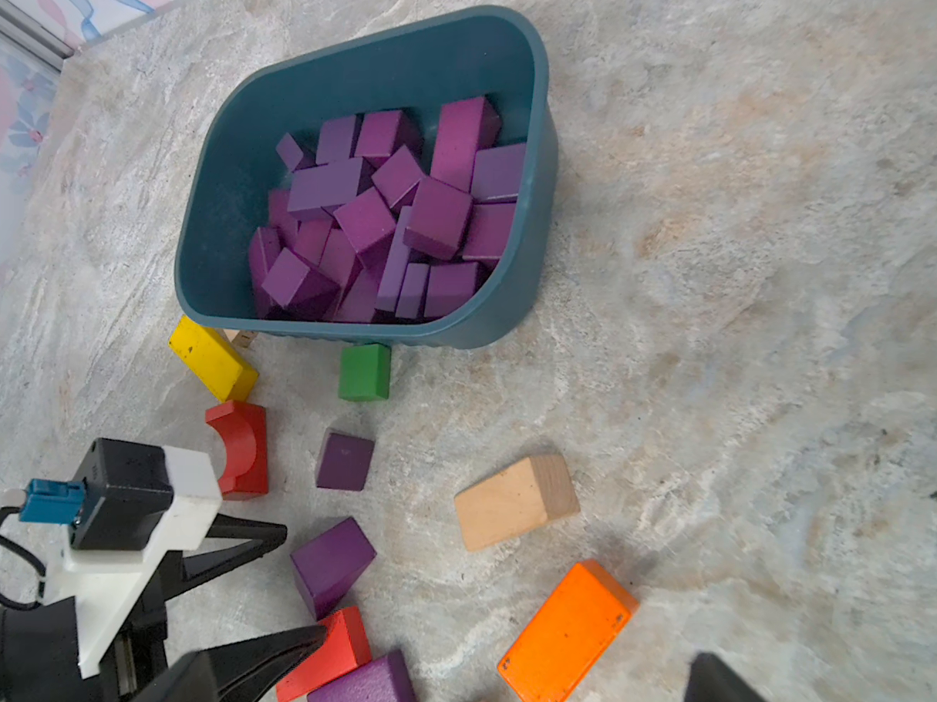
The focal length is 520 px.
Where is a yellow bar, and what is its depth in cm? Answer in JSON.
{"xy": [211, 358], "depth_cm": 39.5}
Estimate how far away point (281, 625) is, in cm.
33.9
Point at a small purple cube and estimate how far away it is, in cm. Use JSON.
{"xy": [344, 462], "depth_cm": 32.0}
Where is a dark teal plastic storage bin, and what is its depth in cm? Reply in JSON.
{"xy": [363, 76], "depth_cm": 31.1}
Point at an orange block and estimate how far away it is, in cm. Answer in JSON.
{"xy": [568, 639], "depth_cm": 23.2}
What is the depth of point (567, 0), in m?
0.330
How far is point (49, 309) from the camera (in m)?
0.571
